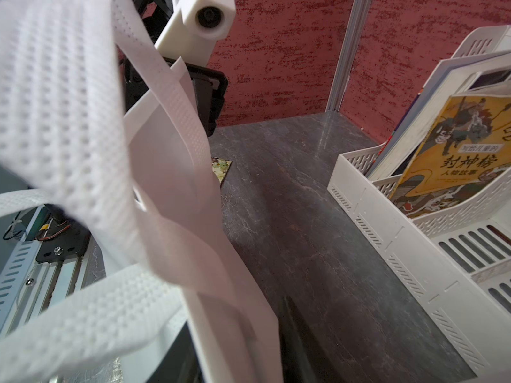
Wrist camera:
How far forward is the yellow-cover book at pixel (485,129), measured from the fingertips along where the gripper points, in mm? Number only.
215

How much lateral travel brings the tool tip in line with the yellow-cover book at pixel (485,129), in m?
right by 0.309

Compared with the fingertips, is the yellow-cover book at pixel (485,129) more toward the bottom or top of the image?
top

